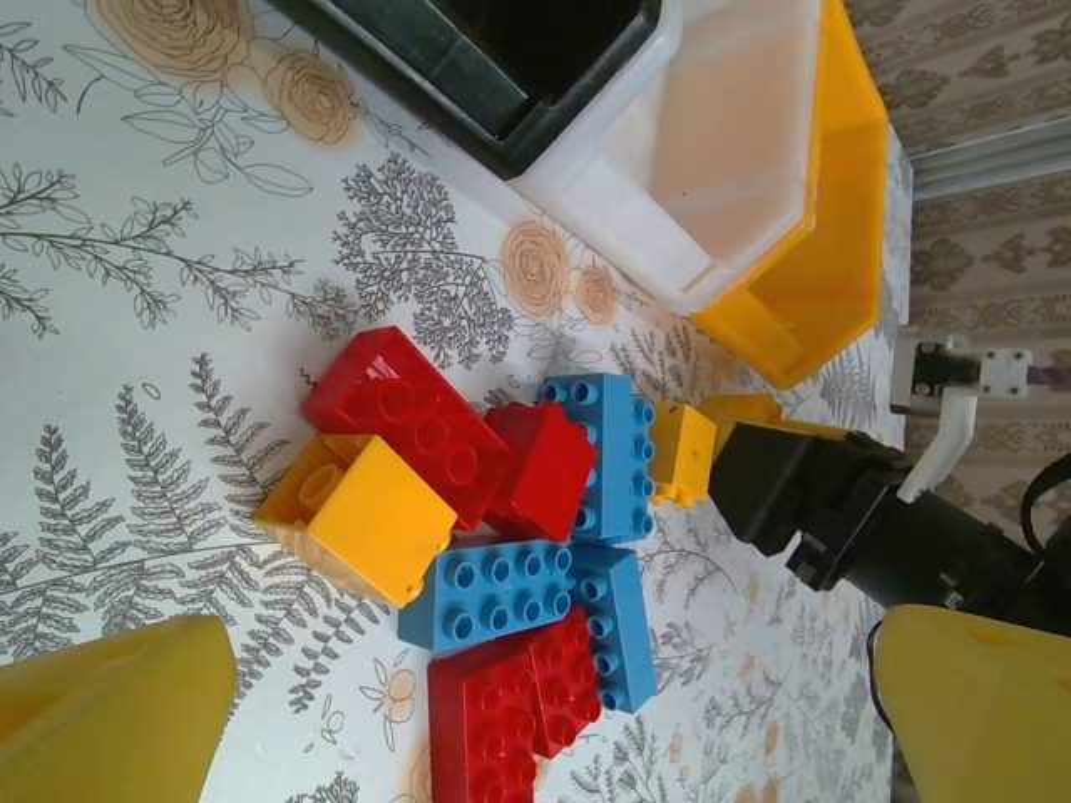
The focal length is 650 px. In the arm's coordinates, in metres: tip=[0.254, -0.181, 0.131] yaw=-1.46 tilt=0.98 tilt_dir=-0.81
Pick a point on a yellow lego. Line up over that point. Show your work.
Yellow lego: pixel (352, 509)
Spot straight below the gripper: (209, 558)
Error right in the picture: about 0.024 m
Error up in the picture: about 0.012 m
Picture right, in the arm's axes = (cos(yaw), sin(yaw)) = (cos(-1.46), sin(-1.46)) = (0.111, -0.994)
Picture up, in the arm's axes = (-sin(yaw), cos(yaw)) = (0.994, 0.111)
Move = error right * picture right + error up * picture up = 0.024 * (0.111, -0.994) + 0.012 * (0.994, 0.111) = (0.015, -0.023) m
Target = tip + move = (0.254, -0.181) + (0.015, -0.023) = (0.269, -0.204) m
Distance to move = sqrt(0.015^2 + (-0.023)^2) = 0.027 m
Already lined up (within 0.02 m)? 0.027 >= 0.02, so no
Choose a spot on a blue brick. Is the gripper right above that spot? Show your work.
Blue brick: pixel (489, 593)
Spot straight below the gripper: (209, 558)
Error right in the picture: about 0.084 m
Error up in the picture: about -0.021 m
Picture right, in the arm's axes = (cos(yaw), sin(yaw)) = (cos(-1.46), sin(-1.46)) = (0.111, -0.994)
Picture up, in the arm's axes = (-sin(yaw), cos(yaw)) = (0.994, 0.111)
Move = error right * picture right + error up * picture up = 0.084 * (0.111, -0.994) + (-0.021) * (0.994, 0.111) = (-0.012, -0.086) m
Target = tip + move = (0.254, -0.181) + (-0.012, -0.086) = (0.242, -0.267) m
Distance to move = sqrt((-0.012)^2 + (-0.086)^2) = 0.087 m
Lined up (within 0.02 m)? 0.087 >= 0.02, so no
